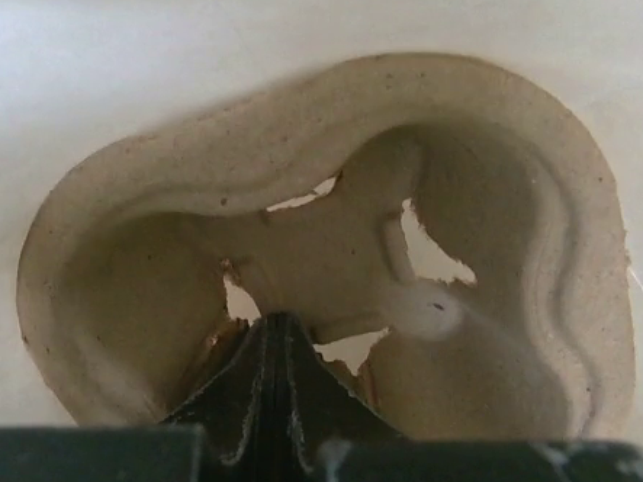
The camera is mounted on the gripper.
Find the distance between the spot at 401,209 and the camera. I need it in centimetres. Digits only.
15.1
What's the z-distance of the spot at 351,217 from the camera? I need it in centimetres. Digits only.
14.9
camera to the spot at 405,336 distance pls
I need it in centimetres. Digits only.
16.0
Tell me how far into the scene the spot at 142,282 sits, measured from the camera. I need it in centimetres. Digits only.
14.5
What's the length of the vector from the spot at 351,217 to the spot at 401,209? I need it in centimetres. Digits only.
1.3
